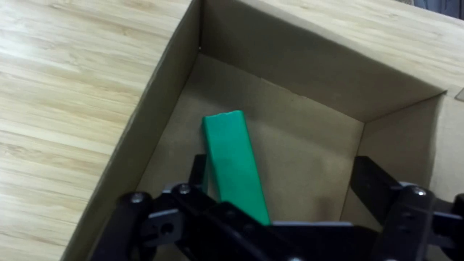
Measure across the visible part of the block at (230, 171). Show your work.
Actual size ≈ 2.9 cm
Endpoints: (213, 176), (256, 165)
Size in the image = √((256 − 213)² + (176 − 165)²) = 44 px
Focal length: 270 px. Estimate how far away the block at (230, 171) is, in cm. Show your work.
Depth = focal length × actual size ÷ size in the image = 270 × 2.9 ÷ 44 = 17.8 cm
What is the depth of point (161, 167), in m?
0.18
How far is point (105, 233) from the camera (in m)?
0.09
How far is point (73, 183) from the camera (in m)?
0.17
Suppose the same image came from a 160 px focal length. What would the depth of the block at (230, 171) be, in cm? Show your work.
Depth = focal length × actual size ÷ size in the image = 160 × 2.9 ÷ 44 = 10.5 cm
